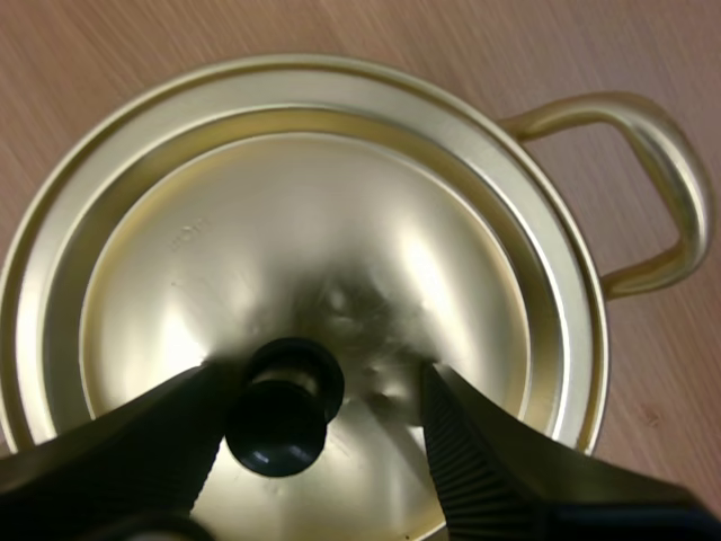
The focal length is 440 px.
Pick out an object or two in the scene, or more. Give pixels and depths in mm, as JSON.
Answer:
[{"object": "black knob", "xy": [282, 411], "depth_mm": 90}, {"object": "lid", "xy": [303, 225], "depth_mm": 122}]

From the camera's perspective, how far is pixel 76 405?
0.415ft

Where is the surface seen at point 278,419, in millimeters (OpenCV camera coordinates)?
(-18, 31, 90)

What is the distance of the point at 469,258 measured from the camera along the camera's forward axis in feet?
0.405

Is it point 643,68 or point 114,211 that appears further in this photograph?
point 643,68

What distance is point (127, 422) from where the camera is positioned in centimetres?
8.1

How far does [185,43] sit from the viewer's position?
0.178 metres

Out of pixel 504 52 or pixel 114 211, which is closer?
pixel 114 211

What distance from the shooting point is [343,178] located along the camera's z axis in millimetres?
121

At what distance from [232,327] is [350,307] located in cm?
3.4

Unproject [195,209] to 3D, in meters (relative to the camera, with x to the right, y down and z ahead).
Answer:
(-0.048, -0.017, 0.122)

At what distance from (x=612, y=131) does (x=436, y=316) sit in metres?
0.123

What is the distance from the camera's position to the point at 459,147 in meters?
0.117

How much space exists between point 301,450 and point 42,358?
0.084 m

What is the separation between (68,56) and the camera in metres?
0.179

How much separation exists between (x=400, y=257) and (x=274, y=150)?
0.046 meters

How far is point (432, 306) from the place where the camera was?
125 mm

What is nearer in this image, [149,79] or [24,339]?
[24,339]
